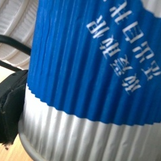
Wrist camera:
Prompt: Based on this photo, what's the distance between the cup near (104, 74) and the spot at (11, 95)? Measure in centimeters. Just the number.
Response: 5

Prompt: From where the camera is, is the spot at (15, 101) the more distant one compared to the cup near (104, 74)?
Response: yep

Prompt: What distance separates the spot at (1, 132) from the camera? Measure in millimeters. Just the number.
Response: 66

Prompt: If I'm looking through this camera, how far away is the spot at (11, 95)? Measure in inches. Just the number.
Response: 3

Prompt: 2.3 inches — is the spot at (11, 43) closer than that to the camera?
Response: nope

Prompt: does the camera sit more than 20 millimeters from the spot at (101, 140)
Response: yep

